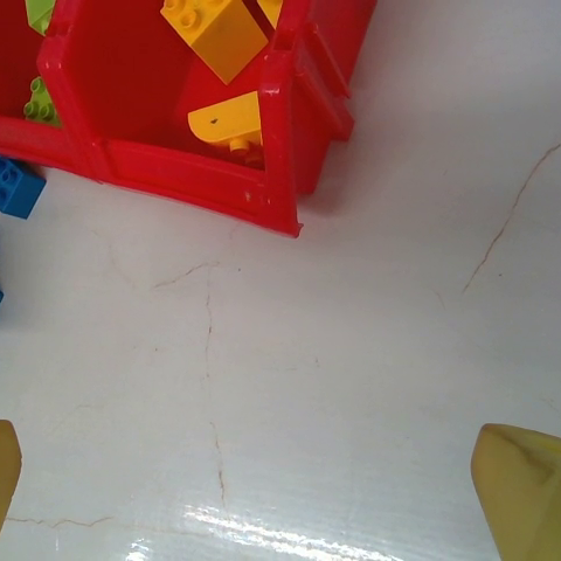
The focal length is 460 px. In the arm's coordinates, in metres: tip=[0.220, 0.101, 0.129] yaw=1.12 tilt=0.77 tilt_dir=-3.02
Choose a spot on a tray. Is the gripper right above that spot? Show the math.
Tray: at (185, 193)
Where the gripper would land: (373, 397)
Error right in the picture: about -0.077 m
Error up in the picture: about 0.094 m
Picture right, in the arm's axes = (cos(yaw), sin(yaw)) = (cos(1.12), sin(1.12)) = (0.436, 0.900)
Picture up, in the arm's axes = (-sin(yaw), cos(yaw)) = (-0.900, 0.436)
Move = error right * picture right + error up * picture up = -0.077 * (0.436, 0.900) + 0.094 * (-0.900, 0.436) = (-0.118, -0.028) m
Goal = tip + move = (0.220, 0.101) + (-0.118, -0.028) = (0.102, 0.073) m
Distance to move = sqrt((-0.118)^2 + (-0.028)^2) = 0.121 m
Lined up (within 0.02 m)? 0.121 >= 0.02, so no
